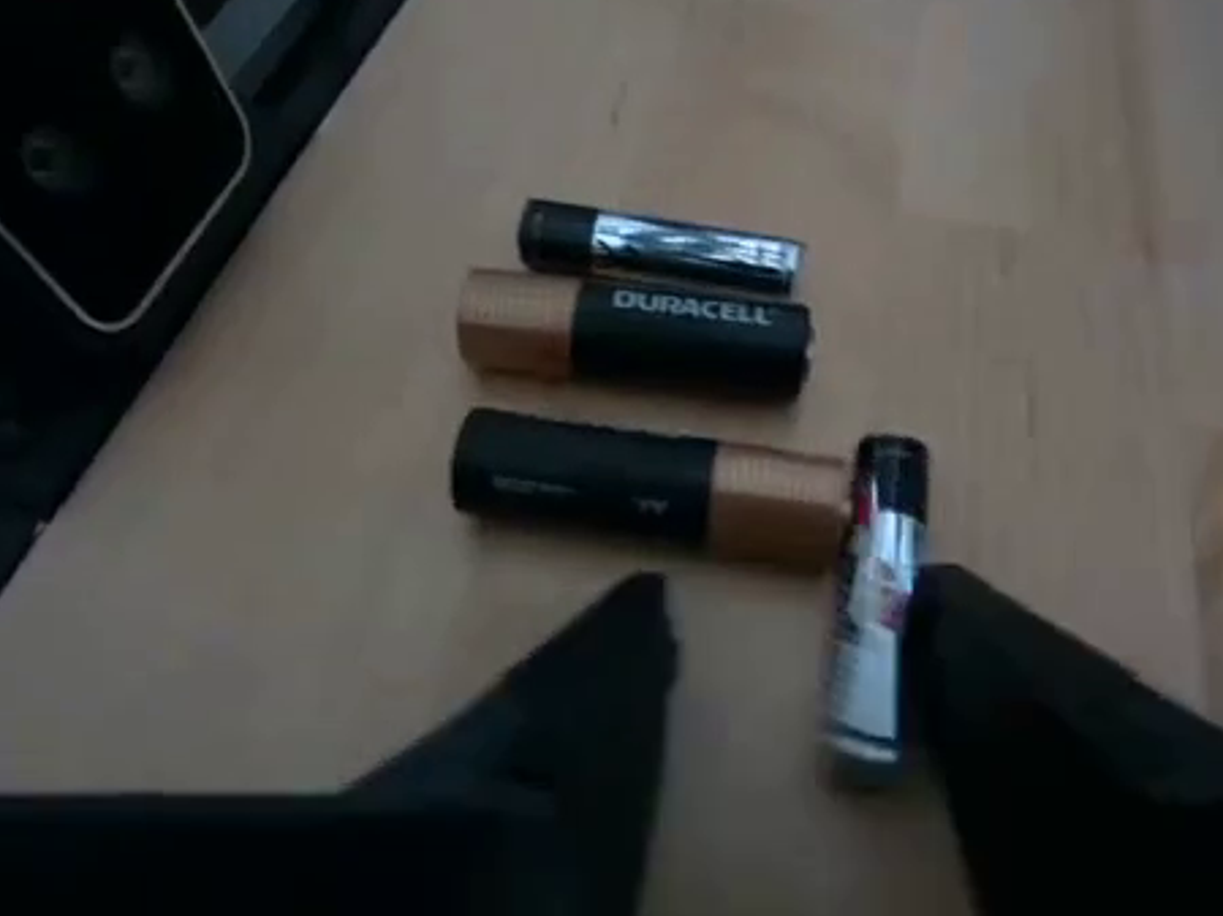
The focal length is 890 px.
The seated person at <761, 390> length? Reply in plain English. I can't spot any seated person.
The slim silvery battery at <873, 607> — depth? Reply in plain English. The distance between the camera and the slim silvery battery at <873, 607> comes out to 9.1 cm.
